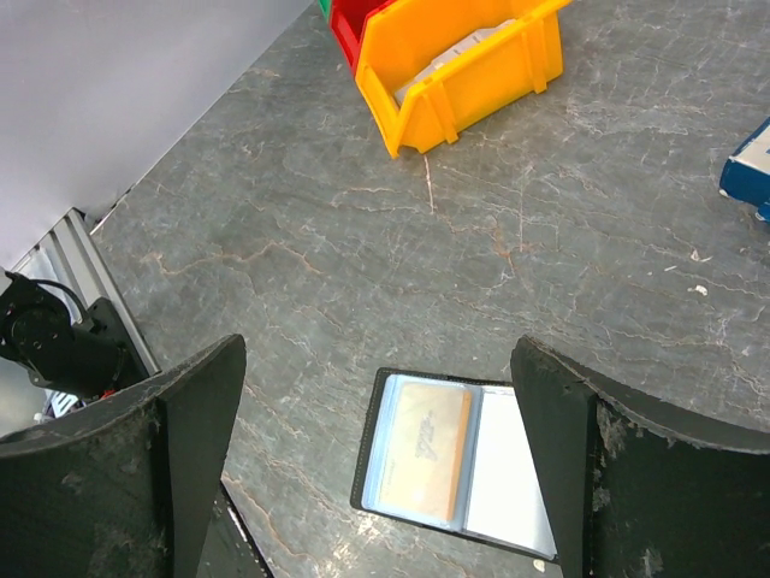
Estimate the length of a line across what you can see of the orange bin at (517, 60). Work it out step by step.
Actual size ≈ 18.8 cm
Opposite edges: (356, 78), (552, 78)
Size in pixels = 552 - 356 = 196 px
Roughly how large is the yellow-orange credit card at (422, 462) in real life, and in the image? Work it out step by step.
Actual size ≈ 8.5 cm
Opposite edges: (415, 512), (435, 386)
Size in pixels = sqrt((435 - 415)^2 + (512 - 386)^2) = 128 px
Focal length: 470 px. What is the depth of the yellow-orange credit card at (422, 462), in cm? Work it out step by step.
Depth = focal length * actual size / size in pixels = 470 * 8.5 / 128 = 31.2 cm
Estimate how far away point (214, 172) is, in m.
0.576
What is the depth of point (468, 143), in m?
0.435
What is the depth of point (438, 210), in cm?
41.8
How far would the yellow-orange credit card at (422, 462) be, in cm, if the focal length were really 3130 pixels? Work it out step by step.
Depth = focal length * actual size / size in pixels = 3130 * 8.5 / 128 = 207.9 cm
